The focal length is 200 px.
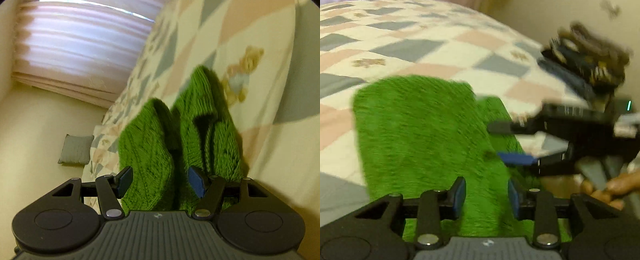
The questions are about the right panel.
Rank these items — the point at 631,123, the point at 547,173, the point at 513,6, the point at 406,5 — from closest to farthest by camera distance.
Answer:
the point at 631,123, the point at 547,173, the point at 406,5, the point at 513,6

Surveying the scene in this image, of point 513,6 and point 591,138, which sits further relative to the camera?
point 513,6

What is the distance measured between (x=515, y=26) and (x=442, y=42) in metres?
1.776

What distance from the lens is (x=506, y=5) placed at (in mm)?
2019

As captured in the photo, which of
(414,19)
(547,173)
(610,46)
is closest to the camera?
(547,173)

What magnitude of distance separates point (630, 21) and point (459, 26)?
1.374 m

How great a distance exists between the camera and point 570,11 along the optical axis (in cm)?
145.9

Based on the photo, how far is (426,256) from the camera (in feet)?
0.170

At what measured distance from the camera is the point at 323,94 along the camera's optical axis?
0.292 meters

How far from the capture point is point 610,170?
208 millimetres

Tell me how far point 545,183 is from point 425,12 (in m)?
0.988

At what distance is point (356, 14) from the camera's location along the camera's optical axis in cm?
67.4

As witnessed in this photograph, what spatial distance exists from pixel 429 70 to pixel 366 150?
302 millimetres

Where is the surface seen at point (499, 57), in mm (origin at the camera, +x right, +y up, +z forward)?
(59, 220, 588)

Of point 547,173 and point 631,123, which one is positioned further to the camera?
point 547,173

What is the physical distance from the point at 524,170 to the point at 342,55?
49.4 cm

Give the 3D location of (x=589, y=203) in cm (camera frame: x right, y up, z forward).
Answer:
(5.1, -3.5, 8.1)

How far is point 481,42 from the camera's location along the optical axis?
607 millimetres

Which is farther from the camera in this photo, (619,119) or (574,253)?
(619,119)

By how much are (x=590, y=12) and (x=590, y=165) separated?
66.97 inches

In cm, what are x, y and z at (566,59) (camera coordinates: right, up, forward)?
(29.1, 23.9, 61.5)

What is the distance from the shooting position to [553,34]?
1.676 m

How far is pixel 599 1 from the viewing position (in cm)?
120.8
